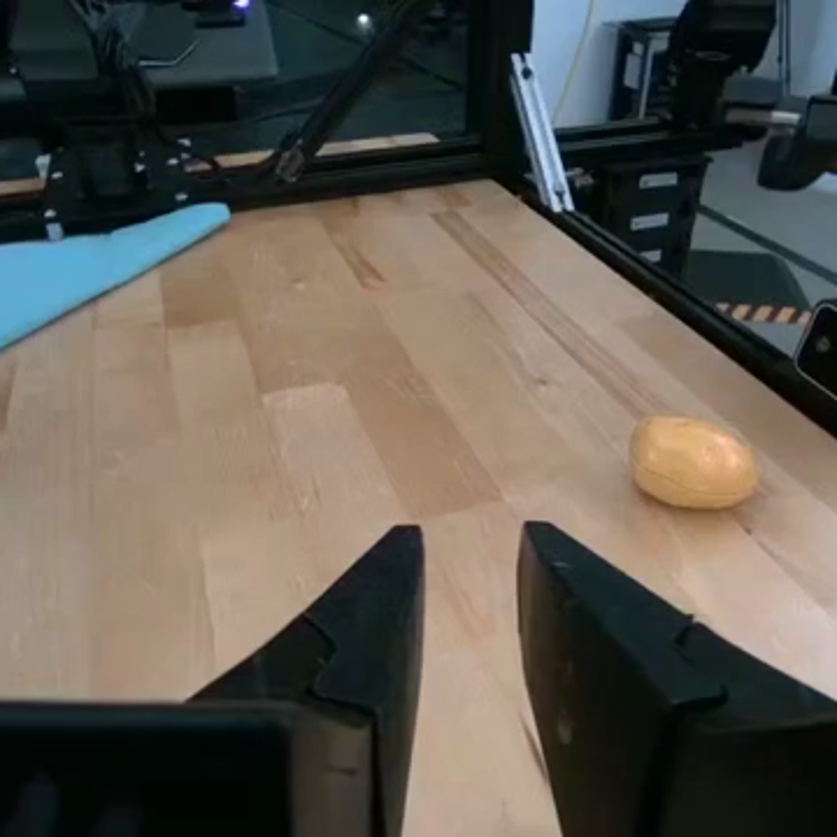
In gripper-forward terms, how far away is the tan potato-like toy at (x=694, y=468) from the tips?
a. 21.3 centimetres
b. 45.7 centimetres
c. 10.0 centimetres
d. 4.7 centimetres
a
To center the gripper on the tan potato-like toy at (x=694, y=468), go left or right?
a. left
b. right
b
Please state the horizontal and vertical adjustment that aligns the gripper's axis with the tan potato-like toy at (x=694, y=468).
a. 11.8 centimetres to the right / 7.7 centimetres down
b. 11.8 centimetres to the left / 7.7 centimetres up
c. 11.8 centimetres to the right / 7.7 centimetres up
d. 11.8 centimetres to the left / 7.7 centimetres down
a
